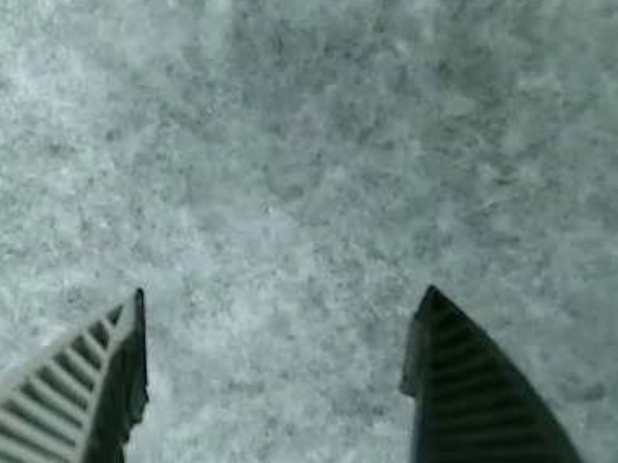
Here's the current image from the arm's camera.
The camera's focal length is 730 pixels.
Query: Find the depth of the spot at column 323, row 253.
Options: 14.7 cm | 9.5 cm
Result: 14.7 cm
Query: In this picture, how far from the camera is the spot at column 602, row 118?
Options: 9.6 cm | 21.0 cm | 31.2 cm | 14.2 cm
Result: 14.2 cm
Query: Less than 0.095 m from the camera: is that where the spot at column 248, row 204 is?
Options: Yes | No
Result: No
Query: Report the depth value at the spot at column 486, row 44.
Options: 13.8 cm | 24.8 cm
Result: 13.8 cm
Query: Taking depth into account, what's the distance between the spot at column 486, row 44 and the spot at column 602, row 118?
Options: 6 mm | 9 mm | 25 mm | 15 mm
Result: 25 mm
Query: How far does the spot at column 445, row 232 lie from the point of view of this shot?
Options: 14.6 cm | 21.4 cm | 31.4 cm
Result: 14.6 cm
